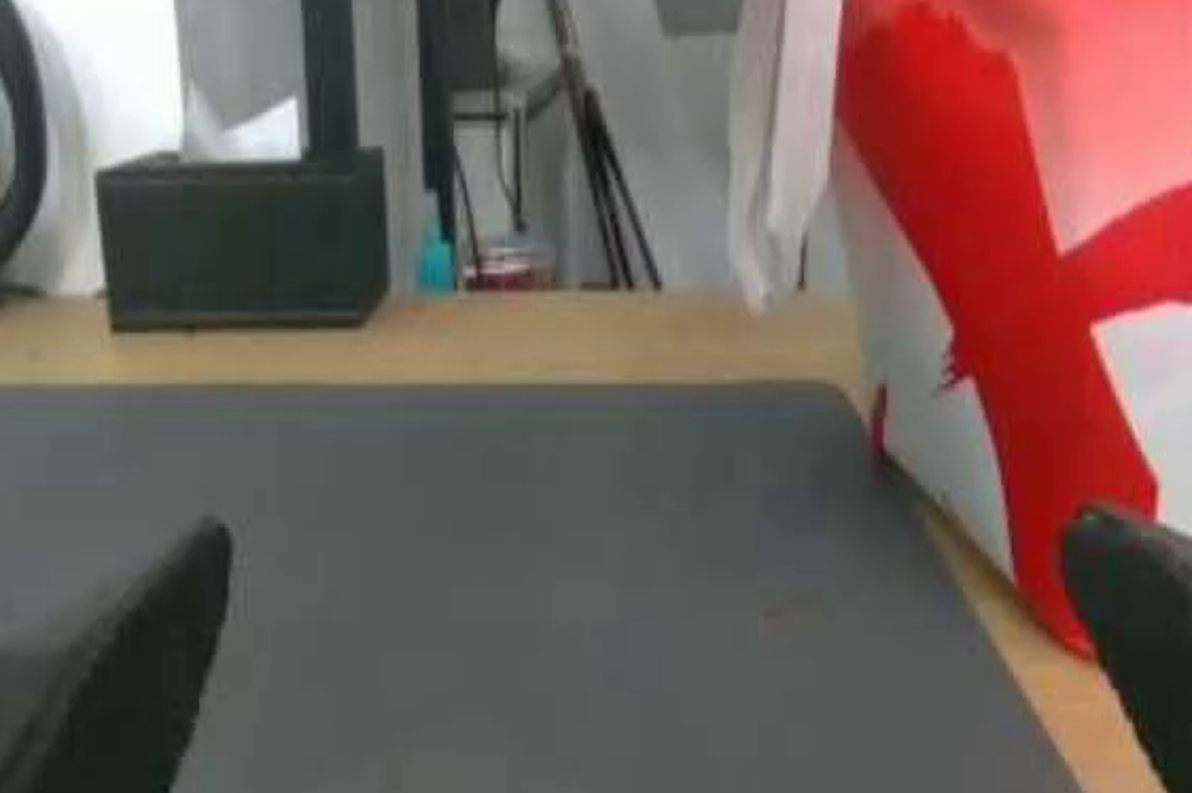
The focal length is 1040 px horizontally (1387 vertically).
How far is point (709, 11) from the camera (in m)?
1.965
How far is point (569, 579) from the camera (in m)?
0.439
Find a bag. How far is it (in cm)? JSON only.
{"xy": [1125, 3], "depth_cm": 30.7}
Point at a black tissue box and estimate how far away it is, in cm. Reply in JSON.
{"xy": [213, 247], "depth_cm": 79.1}
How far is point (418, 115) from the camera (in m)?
1.454
